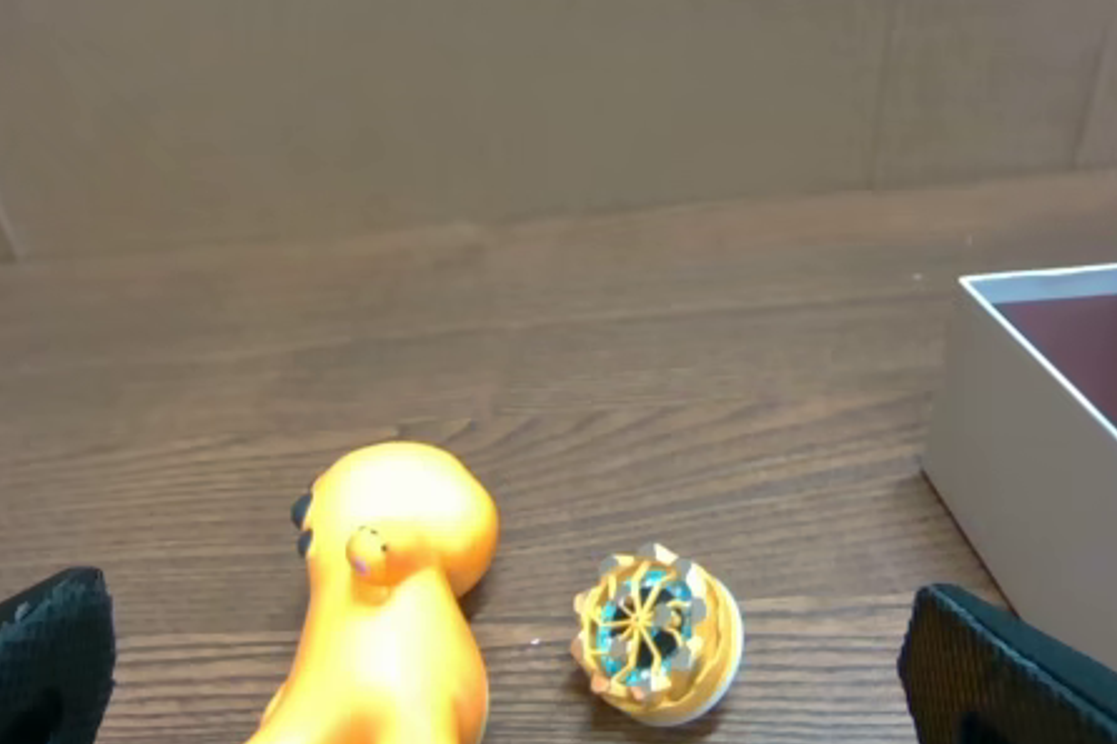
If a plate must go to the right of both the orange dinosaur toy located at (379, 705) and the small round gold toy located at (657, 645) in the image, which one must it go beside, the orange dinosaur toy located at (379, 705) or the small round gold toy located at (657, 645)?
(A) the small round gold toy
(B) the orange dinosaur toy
(A)
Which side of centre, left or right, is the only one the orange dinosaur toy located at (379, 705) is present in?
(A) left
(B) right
(A)
